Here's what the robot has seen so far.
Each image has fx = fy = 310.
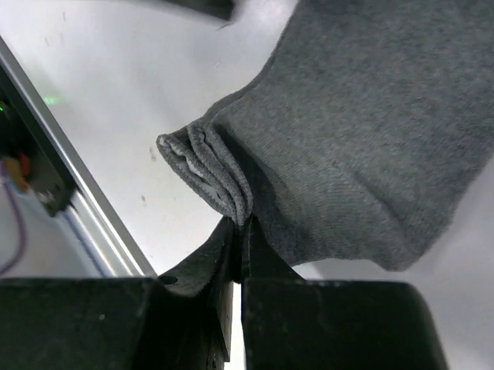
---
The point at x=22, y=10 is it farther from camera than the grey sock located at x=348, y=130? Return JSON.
{"value": true}

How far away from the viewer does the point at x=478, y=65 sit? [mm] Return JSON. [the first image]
{"value_mm": 95}

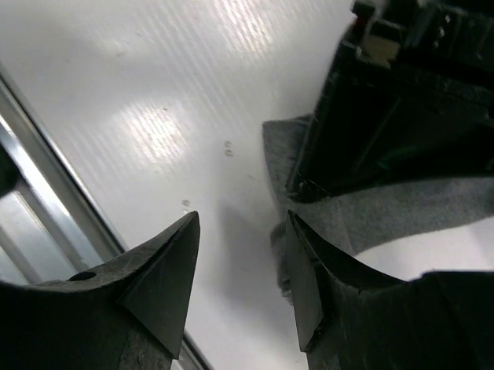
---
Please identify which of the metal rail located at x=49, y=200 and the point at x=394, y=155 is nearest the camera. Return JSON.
{"value": "point at x=394, y=155"}

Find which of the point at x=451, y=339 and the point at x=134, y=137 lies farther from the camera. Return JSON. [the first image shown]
{"value": "point at x=134, y=137"}

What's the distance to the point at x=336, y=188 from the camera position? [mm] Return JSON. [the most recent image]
{"value_mm": 146}

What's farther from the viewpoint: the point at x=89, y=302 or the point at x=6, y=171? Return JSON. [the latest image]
{"value": "point at x=6, y=171"}

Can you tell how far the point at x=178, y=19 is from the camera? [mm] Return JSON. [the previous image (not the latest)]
{"value_mm": 160}

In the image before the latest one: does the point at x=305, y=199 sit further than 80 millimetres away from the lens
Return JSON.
{"value": true}

